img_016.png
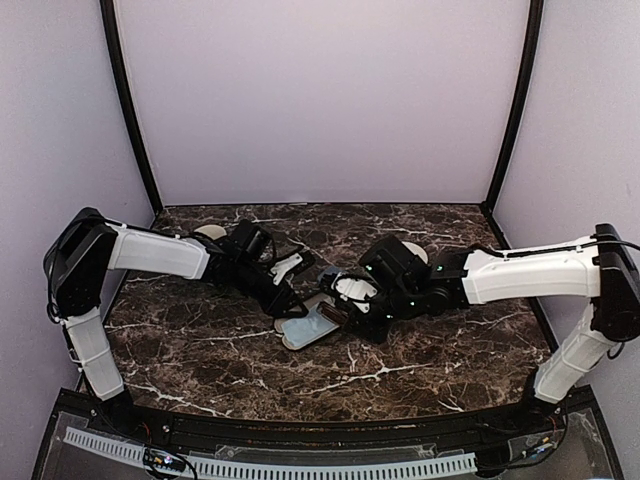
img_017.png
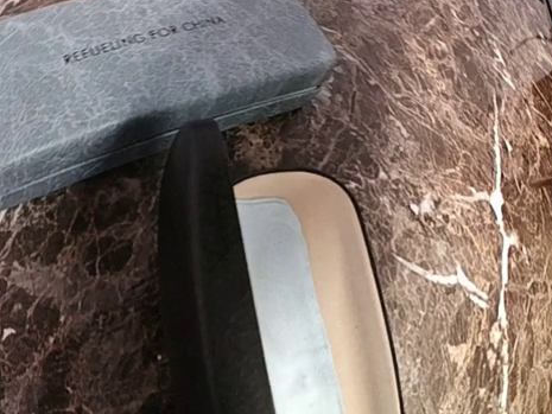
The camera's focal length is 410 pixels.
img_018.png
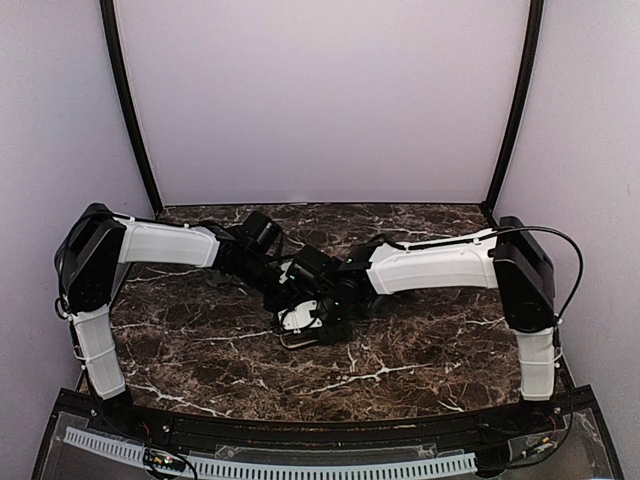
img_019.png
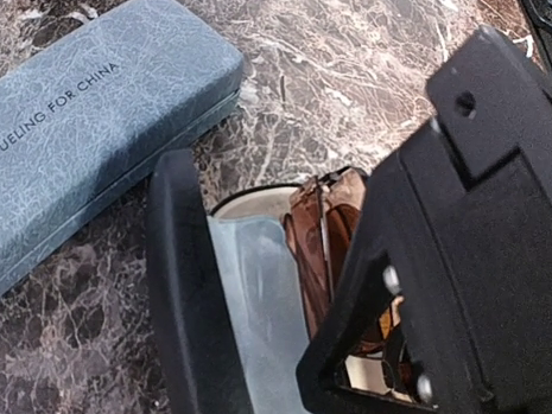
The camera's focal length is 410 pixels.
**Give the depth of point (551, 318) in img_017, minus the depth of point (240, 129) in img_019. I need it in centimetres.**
3.7

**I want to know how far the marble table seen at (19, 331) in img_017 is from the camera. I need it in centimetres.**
11.9

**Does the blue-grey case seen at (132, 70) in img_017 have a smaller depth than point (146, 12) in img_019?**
Yes.

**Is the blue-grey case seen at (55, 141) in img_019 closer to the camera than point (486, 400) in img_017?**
Yes.

